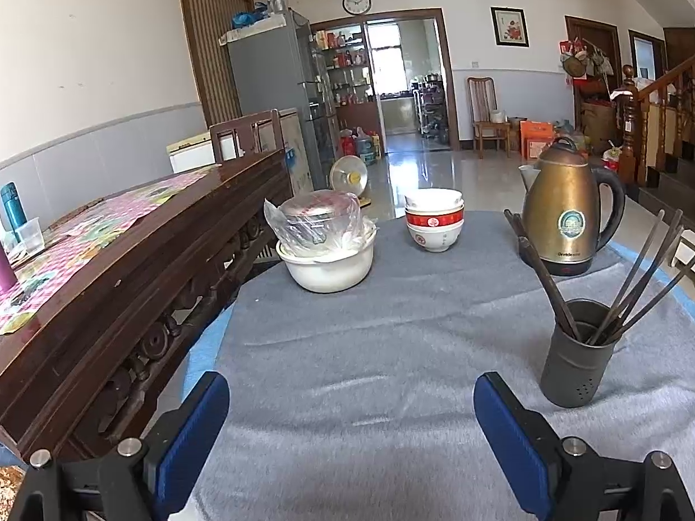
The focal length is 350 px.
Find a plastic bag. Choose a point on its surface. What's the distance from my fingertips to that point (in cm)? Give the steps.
Where the fingertips would meet: at (348, 373), depth: about 13.1 cm
Plastic bag: at (322, 223), depth: about 53.3 cm
Forward = object depth - fingertip depth = 53.3 - 13.1 = 40.2 cm
Right of the fingertips: about -4.0 cm
Down from the fingertips: about -12.8 cm
Distance = sqrt(forward^2 + right^2 + down^2) = sqrt(40.2^2 + (-4.0)^2 + (-12.8)^2) = 42.4 cm
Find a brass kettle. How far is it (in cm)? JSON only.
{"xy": [562, 215], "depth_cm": 47.8}
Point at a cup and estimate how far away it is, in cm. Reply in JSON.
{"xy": [575, 367], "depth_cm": 28.4}
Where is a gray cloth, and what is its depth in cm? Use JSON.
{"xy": [354, 496], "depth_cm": 28.2}
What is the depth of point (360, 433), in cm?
34.7
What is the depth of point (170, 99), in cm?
176.5
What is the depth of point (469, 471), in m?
0.282
